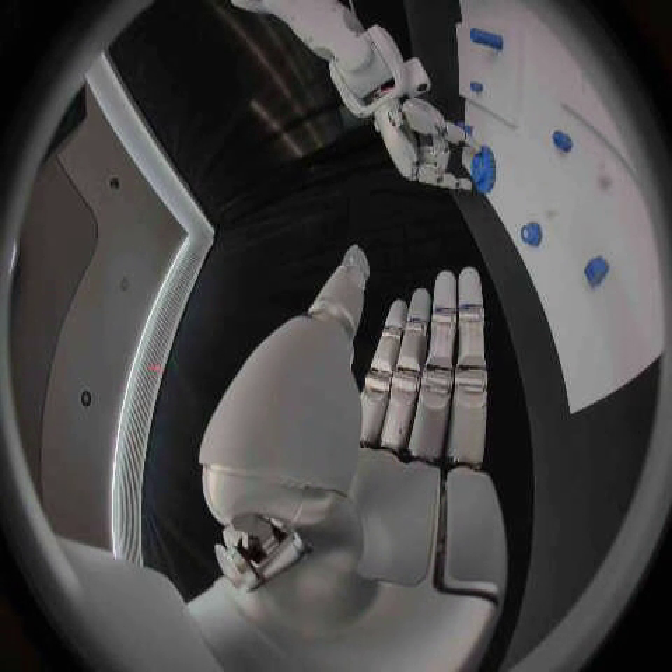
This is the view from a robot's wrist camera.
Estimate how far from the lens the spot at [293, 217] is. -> 104.8 centimeters.
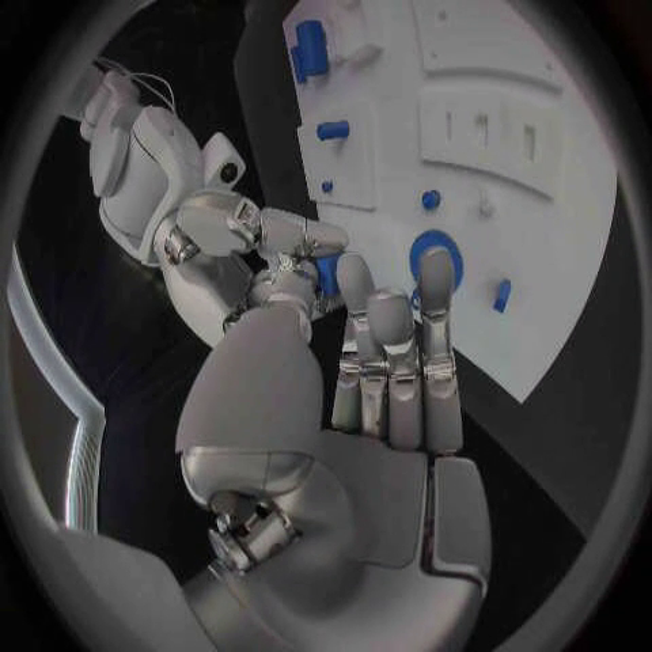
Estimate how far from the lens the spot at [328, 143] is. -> 19.8 centimeters.
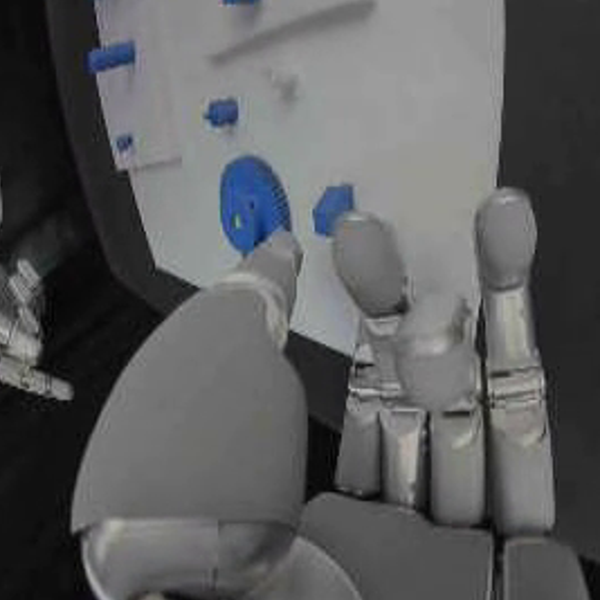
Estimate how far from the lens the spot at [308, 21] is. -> 12.8 centimeters.
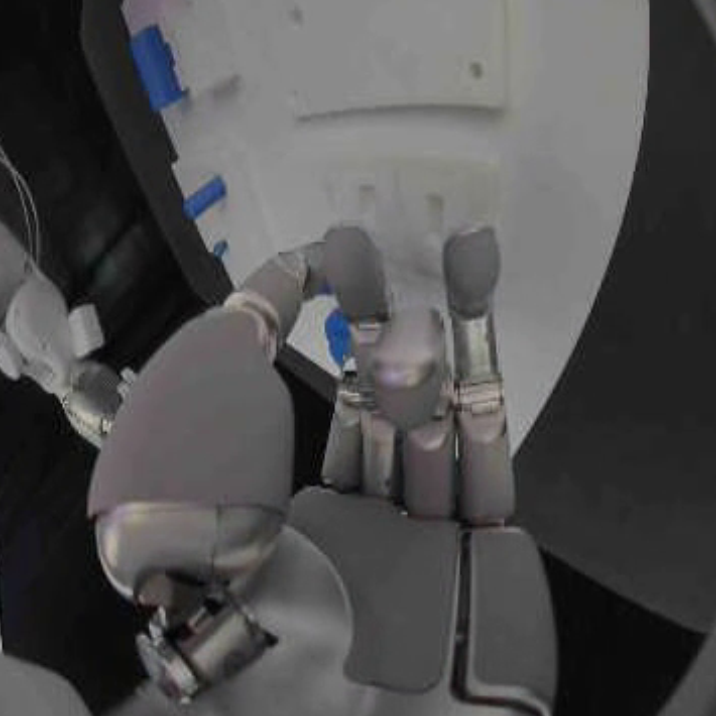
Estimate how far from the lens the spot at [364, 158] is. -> 12.1 centimeters.
